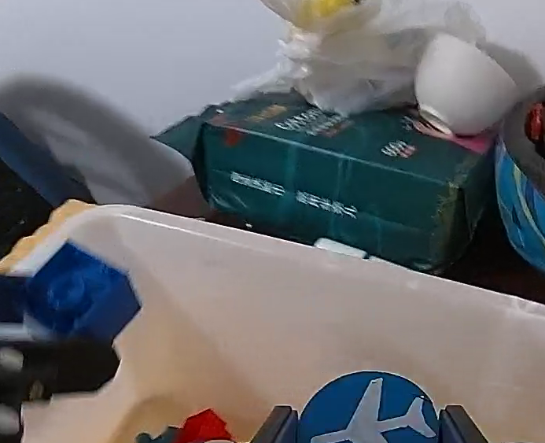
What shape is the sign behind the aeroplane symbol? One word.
Circle

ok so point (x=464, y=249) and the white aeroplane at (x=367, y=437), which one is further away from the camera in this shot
Checking point (x=464, y=249) against the white aeroplane at (x=367, y=437), the farther from the camera turns out to be point (x=464, y=249).

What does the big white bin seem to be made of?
It seems to be made of plastic.

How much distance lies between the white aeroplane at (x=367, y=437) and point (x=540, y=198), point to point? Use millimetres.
Between the white aeroplane at (x=367, y=437) and point (x=540, y=198), the distance is 324 mm.

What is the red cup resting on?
The cup is white, not red, and it's resting on a dark green box.

